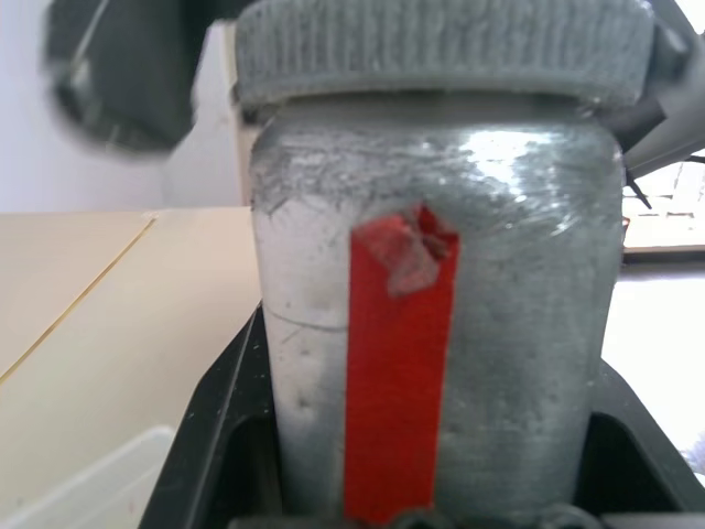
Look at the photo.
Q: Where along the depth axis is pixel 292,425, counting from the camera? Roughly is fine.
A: Around 6 cm.
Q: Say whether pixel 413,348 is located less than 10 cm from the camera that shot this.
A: yep
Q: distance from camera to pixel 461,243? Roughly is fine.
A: It's roughly 6 cm from the lens.
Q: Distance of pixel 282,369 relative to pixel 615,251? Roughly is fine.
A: Somewhere around 5 cm.
